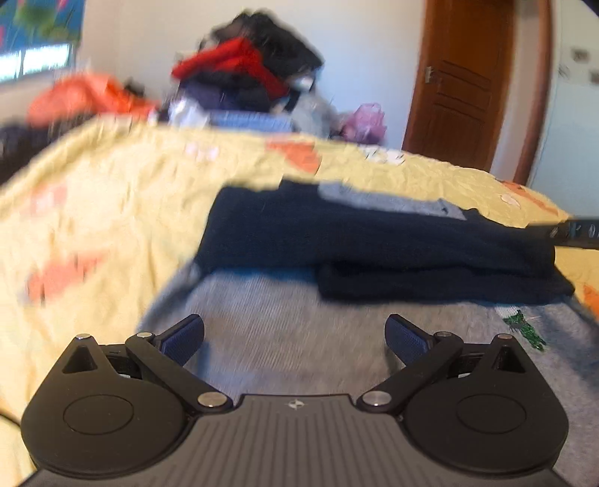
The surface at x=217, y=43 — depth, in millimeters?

1355 mm

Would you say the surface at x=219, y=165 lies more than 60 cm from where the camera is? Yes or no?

No

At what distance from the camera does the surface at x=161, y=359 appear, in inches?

3.0 in

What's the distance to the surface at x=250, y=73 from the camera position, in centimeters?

130.0 cm

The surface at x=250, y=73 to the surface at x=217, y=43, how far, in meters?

0.412 m

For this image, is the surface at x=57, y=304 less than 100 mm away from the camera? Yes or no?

No

